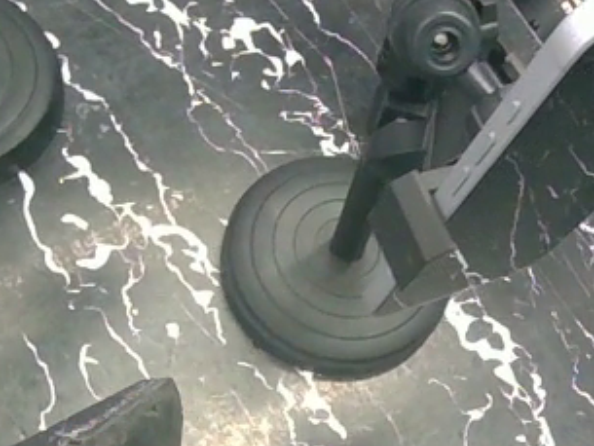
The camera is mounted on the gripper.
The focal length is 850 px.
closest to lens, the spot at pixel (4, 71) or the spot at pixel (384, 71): the spot at pixel (384, 71)
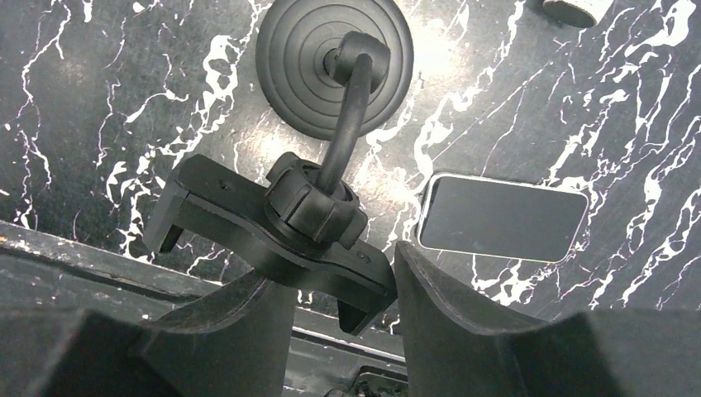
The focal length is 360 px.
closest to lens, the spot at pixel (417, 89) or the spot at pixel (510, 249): the spot at pixel (417, 89)
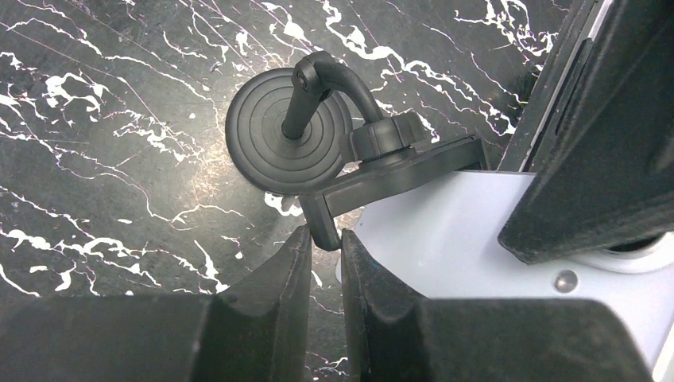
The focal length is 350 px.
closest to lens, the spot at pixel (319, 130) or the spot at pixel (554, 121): the spot at pixel (319, 130)
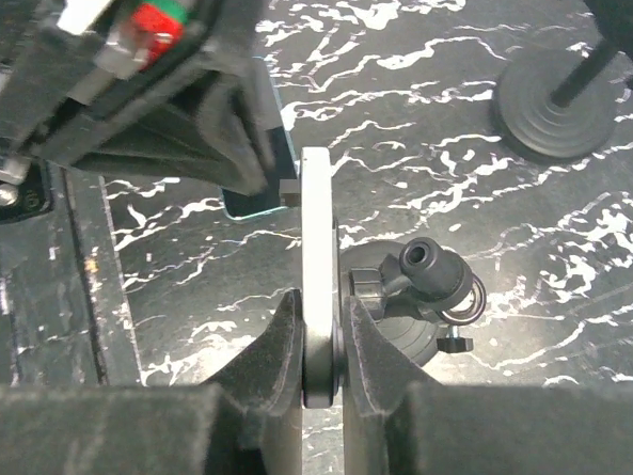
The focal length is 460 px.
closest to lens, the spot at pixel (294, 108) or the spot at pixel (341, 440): the spot at pixel (341, 440)
